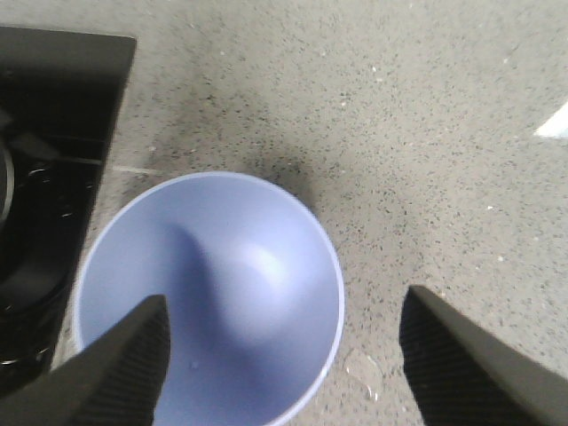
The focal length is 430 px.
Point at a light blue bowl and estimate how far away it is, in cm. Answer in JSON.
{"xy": [243, 264], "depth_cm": 30.6}
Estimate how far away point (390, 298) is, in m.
0.30
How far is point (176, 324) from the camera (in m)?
0.29
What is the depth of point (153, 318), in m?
0.10
